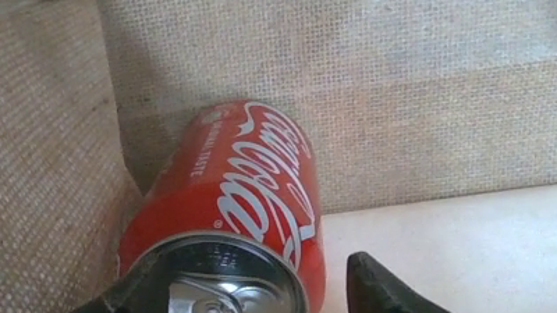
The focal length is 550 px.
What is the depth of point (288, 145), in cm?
19.8
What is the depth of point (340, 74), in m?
0.234
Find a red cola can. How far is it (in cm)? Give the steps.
Position in the image: (230, 214)
Edge pixels: (118, 252), (321, 235)
Size in the image = sqrt((321 - 118)^2 + (252 - 235)^2) = 204 px
True size ≈ 5.9 cm
Depth = focal length * true size / size in the image = 550 * 5.9 / 204 = 15.9 cm
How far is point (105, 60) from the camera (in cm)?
21.1
